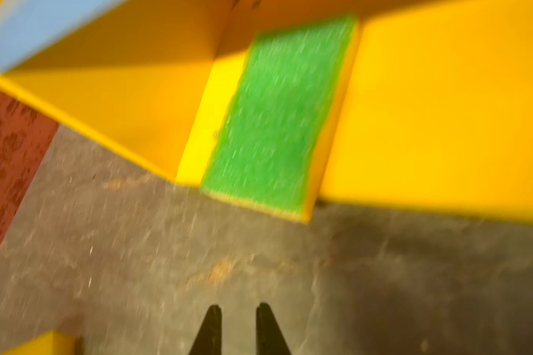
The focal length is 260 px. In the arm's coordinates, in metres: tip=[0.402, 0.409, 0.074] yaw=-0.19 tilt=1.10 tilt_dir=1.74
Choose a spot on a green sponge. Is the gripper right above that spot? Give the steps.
Green sponge: pixel (263, 155)
Spot straight below the gripper: (293, 320)
Gap right in the image ≈ 0.006 m, after correcting for the viewing angle (in raw pixels, the point is left of the landing spot)
Gap up in the image ≈ 0.076 m
Image right, in the arm's axes = (cos(yaw), sin(yaw)) = (cos(-0.19), sin(-0.19)) = (0.982, -0.189)
Image up, in the arm's axes = (-sin(yaw), cos(yaw)) = (0.189, 0.982)
Move = gap right × image right + gap up × image up = 0.006 × (0.982, -0.189) + 0.076 × (0.189, 0.982) = (0.020, 0.073) m
Target = tip + move = (0.402, 0.409) + (0.020, 0.073) = (0.422, 0.482) m
Distance to move = √(0.020² + 0.073²) = 0.076 m
Lined up (within 0.02 m)? 0.076 ≥ 0.02, so no
